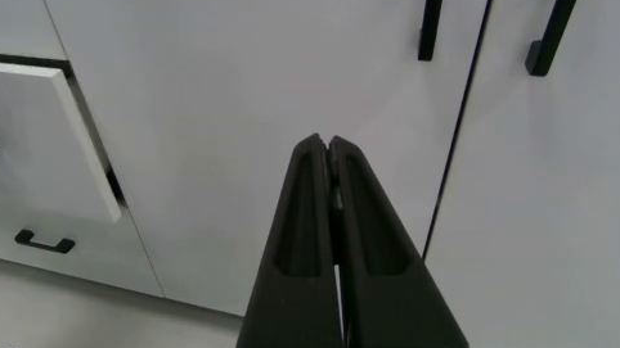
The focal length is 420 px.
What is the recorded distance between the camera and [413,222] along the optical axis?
0.466m

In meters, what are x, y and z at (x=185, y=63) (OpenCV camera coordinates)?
(-0.120, -0.106, 0.394)

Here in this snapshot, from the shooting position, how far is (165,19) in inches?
14.50

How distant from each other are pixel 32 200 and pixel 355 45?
0.546 meters

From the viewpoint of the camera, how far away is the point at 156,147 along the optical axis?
47.7cm

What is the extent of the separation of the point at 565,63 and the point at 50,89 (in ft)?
1.650

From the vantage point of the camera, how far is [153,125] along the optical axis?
45.6cm

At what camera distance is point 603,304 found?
0.485 m

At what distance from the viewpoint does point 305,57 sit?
0.365m

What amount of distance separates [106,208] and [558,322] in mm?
606

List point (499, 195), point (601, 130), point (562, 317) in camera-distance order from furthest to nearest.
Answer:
point (562, 317) > point (499, 195) > point (601, 130)

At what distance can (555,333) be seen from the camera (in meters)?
0.535

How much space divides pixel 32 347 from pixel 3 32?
0.588 metres

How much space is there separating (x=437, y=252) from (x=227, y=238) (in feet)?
0.878

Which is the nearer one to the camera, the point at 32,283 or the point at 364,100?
the point at 364,100

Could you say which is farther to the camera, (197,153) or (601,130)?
(197,153)

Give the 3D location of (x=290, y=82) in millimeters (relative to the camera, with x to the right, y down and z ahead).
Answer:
(-20, -84, 385)

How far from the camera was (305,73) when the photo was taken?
37.5 centimetres

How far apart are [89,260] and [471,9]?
0.673 m

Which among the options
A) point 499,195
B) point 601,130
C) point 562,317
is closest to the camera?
point 601,130

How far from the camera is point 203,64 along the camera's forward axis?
15.38 inches

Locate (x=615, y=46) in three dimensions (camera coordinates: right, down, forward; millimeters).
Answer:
(224, -94, 311)

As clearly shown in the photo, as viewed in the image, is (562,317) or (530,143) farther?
(562,317)
